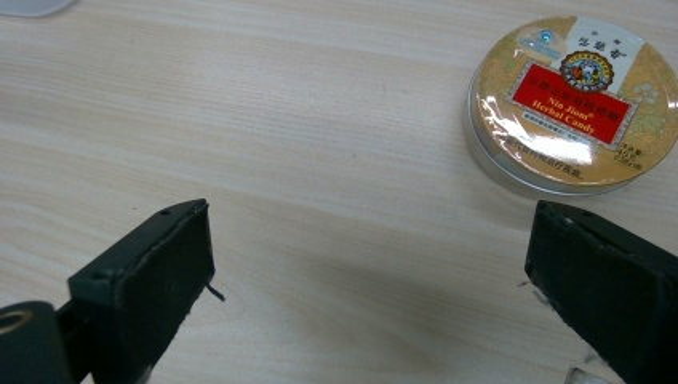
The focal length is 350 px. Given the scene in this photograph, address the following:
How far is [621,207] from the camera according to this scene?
0.448 ft

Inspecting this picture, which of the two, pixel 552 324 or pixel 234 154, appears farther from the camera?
pixel 234 154

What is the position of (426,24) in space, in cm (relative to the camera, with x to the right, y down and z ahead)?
(4.3, -8.1, 16.8)

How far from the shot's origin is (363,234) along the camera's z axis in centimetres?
14.5

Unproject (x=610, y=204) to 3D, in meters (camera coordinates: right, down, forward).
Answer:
(0.108, 0.005, 0.137)

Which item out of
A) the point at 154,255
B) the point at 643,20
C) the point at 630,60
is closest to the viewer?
the point at 154,255

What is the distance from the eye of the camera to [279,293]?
0.142 metres

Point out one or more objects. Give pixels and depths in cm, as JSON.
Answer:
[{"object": "candy tin", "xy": [570, 101], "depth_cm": 12.5}]

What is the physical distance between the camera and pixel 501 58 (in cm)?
13.3

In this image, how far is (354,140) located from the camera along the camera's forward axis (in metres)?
0.156

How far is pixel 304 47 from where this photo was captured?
0.173 metres

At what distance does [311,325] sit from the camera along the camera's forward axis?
0.450 feet

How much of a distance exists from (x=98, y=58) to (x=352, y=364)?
199 millimetres

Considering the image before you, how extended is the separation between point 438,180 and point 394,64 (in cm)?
6.0

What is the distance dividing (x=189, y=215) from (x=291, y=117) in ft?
0.307

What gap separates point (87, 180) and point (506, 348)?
0.648ft

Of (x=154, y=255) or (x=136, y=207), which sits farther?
(x=136, y=207)

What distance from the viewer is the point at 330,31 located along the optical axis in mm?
174
